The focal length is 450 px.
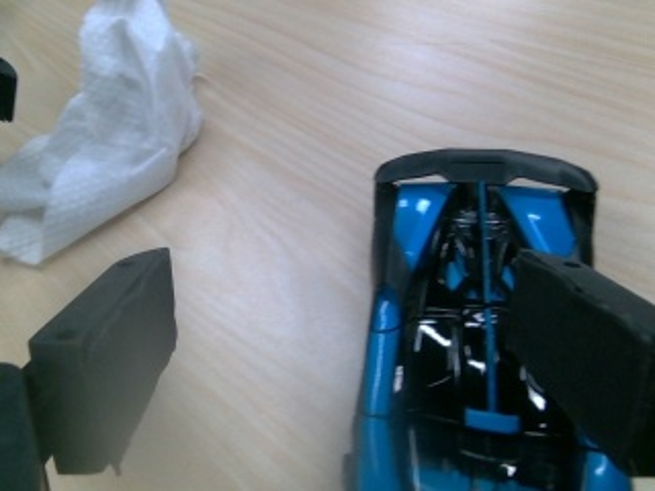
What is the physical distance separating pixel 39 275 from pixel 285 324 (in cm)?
11.2

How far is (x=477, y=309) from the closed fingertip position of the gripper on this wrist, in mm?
40

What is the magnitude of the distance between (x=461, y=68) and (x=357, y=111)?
0.059 meters

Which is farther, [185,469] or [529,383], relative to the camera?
[185,469]

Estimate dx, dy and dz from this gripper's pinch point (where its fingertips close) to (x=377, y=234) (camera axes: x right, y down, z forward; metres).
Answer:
(0.014, -0.010, 0.031)

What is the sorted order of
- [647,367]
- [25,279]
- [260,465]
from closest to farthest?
[647,367] → [260,465] → [25,279]

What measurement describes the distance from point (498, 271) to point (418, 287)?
0.022 metres

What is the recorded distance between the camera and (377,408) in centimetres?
11.7

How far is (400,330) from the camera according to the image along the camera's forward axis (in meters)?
0.127

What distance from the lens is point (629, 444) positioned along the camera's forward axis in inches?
2.69

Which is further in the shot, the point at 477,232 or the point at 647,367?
the point at 477,232

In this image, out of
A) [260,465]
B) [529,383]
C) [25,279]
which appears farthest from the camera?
[25,279]

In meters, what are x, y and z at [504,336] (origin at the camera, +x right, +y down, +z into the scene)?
(0.042, 0.022, 0.108)

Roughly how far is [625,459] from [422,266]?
72 millimetres

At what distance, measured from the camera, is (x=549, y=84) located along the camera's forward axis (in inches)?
8.47

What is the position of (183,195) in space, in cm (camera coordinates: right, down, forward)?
(-6.6, -2.3, 20.0)

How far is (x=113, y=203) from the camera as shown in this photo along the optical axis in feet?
0.610

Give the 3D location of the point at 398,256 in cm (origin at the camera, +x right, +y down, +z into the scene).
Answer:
(2.1, 0.3, 13.7)

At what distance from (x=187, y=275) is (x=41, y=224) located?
7.7cm

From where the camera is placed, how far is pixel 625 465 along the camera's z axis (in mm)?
69

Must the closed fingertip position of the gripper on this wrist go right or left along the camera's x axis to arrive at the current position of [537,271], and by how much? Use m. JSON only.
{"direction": "right", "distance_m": 0.038}

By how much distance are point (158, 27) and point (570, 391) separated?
195mm

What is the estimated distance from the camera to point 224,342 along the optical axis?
158 millimetres

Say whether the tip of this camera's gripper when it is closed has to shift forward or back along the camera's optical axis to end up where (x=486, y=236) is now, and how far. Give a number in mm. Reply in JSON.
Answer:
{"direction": "forward", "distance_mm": 23}

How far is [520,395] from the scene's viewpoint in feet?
0.328

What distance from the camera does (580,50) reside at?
0.744 ft

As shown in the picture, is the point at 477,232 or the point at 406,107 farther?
the point at 406,107
